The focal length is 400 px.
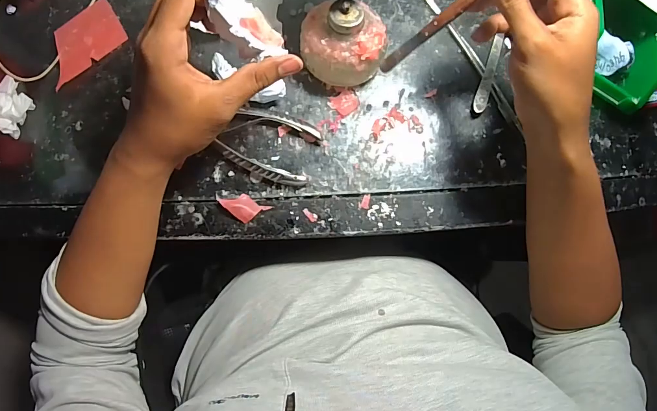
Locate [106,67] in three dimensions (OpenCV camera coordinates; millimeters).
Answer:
(-228, -144, 352)

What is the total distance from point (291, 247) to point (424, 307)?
0.18 m

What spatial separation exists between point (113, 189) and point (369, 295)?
0.23m

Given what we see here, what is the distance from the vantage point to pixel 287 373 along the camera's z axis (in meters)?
0.30

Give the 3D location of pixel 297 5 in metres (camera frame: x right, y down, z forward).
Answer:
(-0.025, -0.198, 0.362)

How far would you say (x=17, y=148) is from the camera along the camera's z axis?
34.2 centimetres

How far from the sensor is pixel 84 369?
0.29 m

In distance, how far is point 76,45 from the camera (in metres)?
0.35

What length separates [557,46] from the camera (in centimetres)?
20.5

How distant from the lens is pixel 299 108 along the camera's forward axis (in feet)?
1.16

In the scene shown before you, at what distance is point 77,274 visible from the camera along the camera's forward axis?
0.911 ft

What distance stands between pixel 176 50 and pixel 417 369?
28.4 cm

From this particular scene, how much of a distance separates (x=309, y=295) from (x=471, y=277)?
1.170 feet

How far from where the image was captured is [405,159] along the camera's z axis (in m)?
0.35

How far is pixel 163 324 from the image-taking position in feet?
1.49

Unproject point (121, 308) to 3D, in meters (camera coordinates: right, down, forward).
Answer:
(-0.176, 0.093, 0.307)
